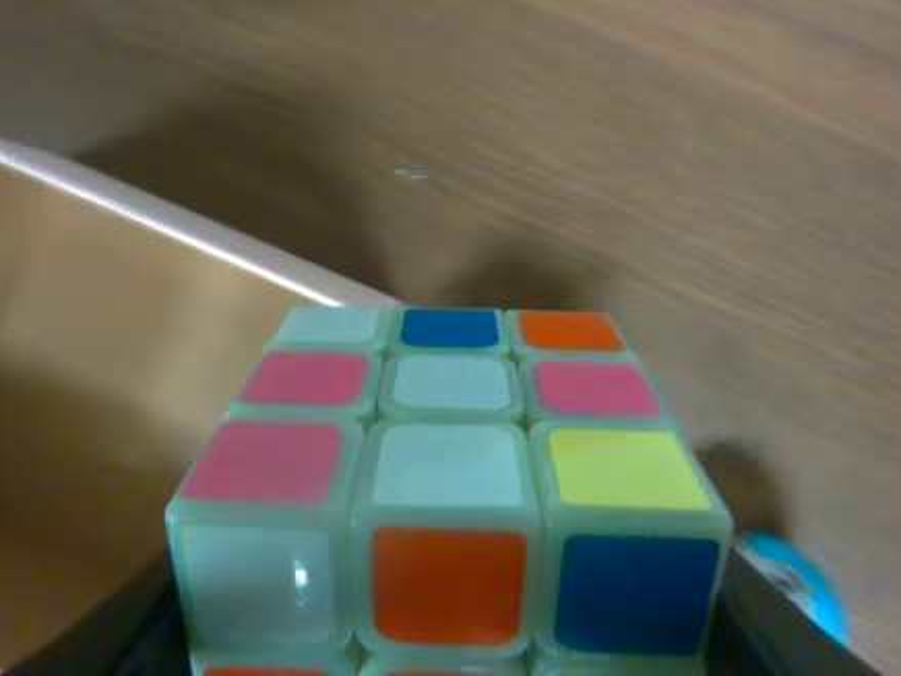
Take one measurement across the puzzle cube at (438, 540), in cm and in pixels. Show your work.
True size ~ 1.9 cm
Opposite edges: (354, 540), (538, 540)
Size in the image = 538 - 354 = 184 px
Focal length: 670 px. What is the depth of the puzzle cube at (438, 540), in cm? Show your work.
Depth = focal length * true size / size in the image = 670 * 1.9 / 184 = 6.9 cm
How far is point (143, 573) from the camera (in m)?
0.076
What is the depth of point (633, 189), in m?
0.318
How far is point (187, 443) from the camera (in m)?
0.337
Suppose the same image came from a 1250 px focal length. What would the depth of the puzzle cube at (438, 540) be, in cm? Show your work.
Depth = focal length * true size / size in the image = 1250 * 1.9 / 184 = 12.9 cm
